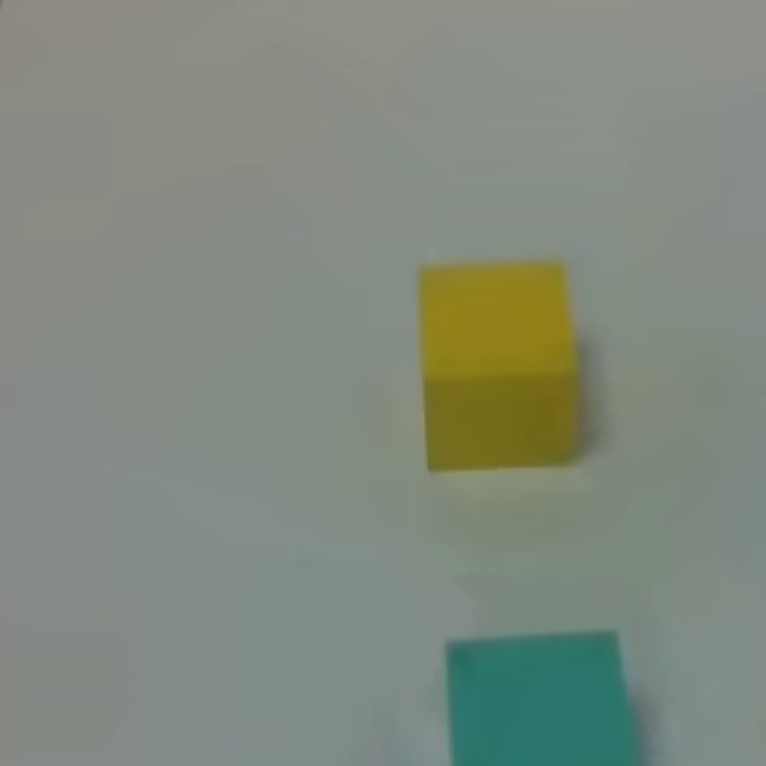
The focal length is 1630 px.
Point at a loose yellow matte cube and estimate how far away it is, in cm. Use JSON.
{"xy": [495, 366], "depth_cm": 40.8}
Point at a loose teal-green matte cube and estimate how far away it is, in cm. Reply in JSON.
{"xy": [541, 751], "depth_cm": 34.7}
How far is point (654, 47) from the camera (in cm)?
54.6
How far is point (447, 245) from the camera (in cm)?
48.8
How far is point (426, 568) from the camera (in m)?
0.417
